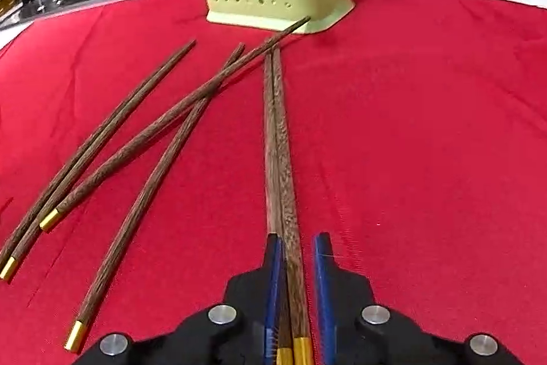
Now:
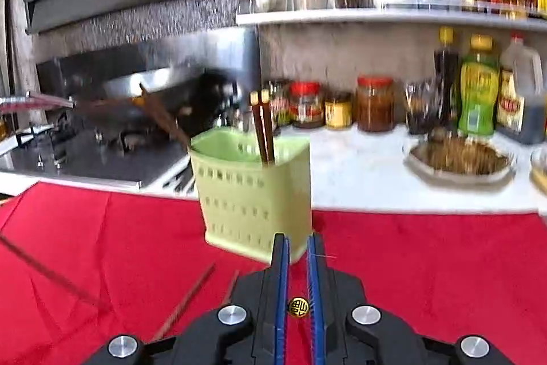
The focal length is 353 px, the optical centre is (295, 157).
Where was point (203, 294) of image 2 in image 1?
[192, 73]
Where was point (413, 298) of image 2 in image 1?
[497, 80]
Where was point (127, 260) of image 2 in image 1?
[107, 57]
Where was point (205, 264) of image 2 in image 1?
[202, 43]
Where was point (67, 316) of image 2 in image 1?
[24, 133]
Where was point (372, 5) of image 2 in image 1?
out of view
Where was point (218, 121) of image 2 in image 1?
out of view
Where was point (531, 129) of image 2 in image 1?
out of view
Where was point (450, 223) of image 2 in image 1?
[529, 14]
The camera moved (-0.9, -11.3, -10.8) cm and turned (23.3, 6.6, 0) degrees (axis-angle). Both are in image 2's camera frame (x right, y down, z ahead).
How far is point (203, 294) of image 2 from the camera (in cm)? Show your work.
Match in image 1: (192, 73)
Lens distortion: too large to triangulate
Estimated depth ≈ 37.1 cm
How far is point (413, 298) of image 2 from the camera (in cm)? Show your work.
Match in image 1: (497, 80)
Lens distortion: too large to triangulate
Estimated depth ≈ 34.5 cm
